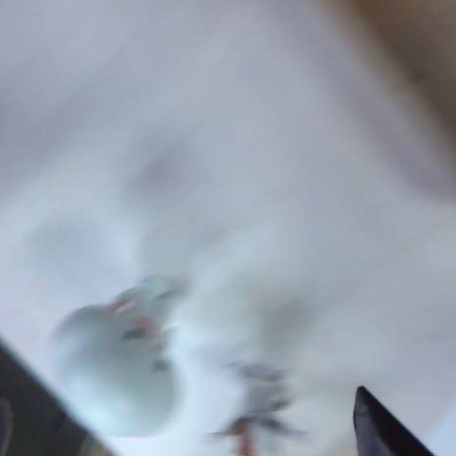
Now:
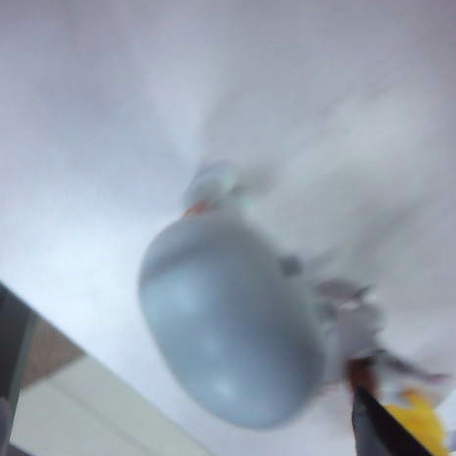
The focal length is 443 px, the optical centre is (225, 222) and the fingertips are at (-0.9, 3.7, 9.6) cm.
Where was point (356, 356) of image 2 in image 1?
[243, 416]
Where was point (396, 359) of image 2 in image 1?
[273, 418]
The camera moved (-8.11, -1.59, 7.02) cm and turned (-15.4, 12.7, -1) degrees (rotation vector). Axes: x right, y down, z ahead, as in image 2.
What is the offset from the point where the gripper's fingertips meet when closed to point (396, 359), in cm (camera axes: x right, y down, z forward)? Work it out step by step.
Same point in image 1: (273, 418)
Lens distortion: small
With the camera's turn undone = (273, 418) rotated by (15.4, -12.7, 1) degrees = (172, 288)
Disparity in x = 172 - 396 = -224 px
Pixels from centre = 172 - 225 = -53 px
Depth = (focal length * move right - pixels from centre * move ahead) / disparity = (443 * (-8.11) - (-53) * 7.02) / (-224) = (-3592.73 - (-372.06)) / (-224) = -3220.67 / (-224) = 14.4 cm
Right of the camera = (x - centre x) * depth / focal length = (396 - 225) * 14.4 / 443 = 5.6 cm
Down from the camera = (y - centre y) * depth / focal length = (359 - 222) * 14.4 / 443 = 4.5 cm
Offset = (right, down, depth) - fingertips = (5.6, 4.5, 14.4) - (-0.9, 3.7, 9.6) = (6.5, 0.8, 4.8) cm
Is that point where the fingertips would close? no
